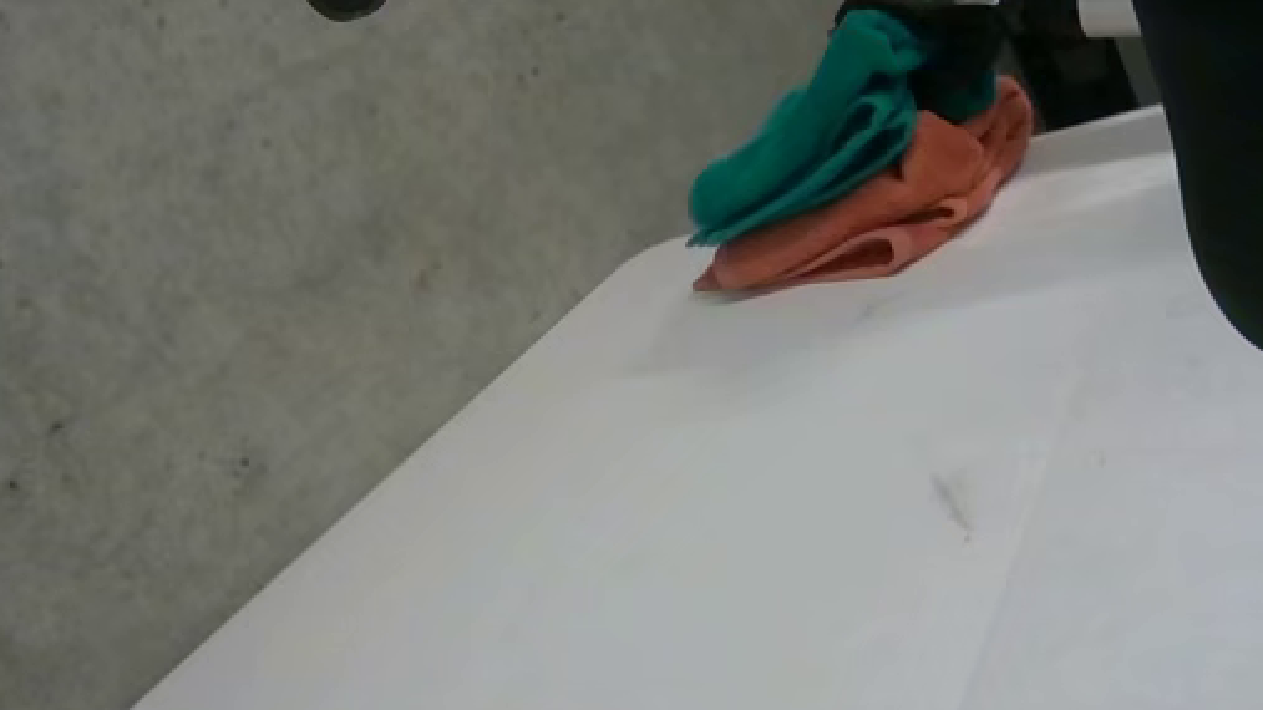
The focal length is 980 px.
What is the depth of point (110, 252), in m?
0.640
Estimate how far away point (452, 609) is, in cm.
51.0
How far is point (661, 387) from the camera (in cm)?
65.0
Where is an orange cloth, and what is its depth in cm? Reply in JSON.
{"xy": [908, 210], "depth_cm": 63.0}
